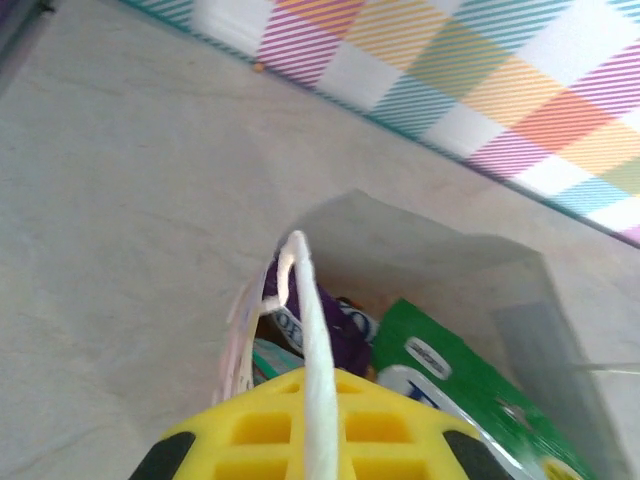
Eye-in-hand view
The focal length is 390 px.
Question: Let me know the depth of the spot at x=395, y=111. Answer in centimetres. Answer in a sentence.
Answer: The camera sees the spot at x=395, y=111 at a depth of 55.5 cm.

Question: Which of these two is further from the camera: the spot at x=71, y=159, the spot at x=284, y=157? Answer in a sentence.
Answer: Of the spot at x=71, y=159 and the spot at x=284, y=157, the more distant from the viewpoint is the spot at x=284, y=157.

Question: Report the depth value at the spot at x=166, y=85. Answer in centimetres. Answer in a sentence.
Answer: The spot at x=166, y=85 has a depth from the camera of 44.7 cm.

Question: Looking at this photo, what's the depth of the spot at x=99, y=406? Answer in centimetres. Answer in a sentence.
Answer: Relative to the camera, the spot at x=99, y=406 sits at a depth of 33.2 cm.

Question: The spot at x=356, y=82 is how far from the camera? Answer in centimetres. Answer in a sentence.
Answer: Looking through the camera, the spot at x=356, y=82 is about 52.2 cm away.

